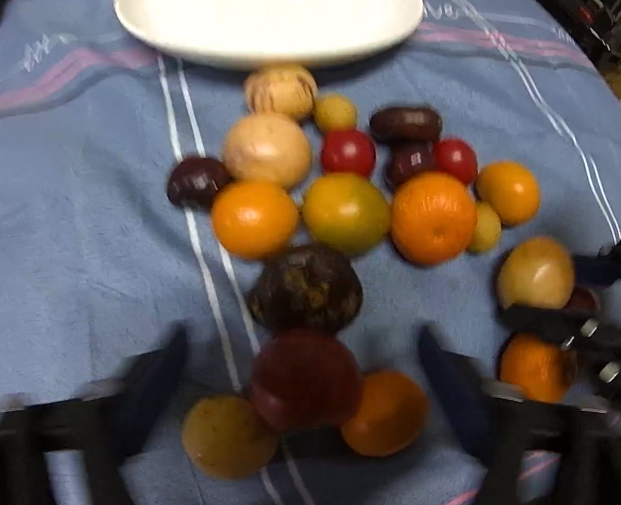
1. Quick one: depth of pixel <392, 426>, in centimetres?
About 11.8 cm.
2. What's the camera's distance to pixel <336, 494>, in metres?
About 0.125 m.
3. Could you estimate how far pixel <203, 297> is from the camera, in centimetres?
About 14.8 cm.
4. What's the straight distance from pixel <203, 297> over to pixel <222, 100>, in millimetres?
About 122 mm.
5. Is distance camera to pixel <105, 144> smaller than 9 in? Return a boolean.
True
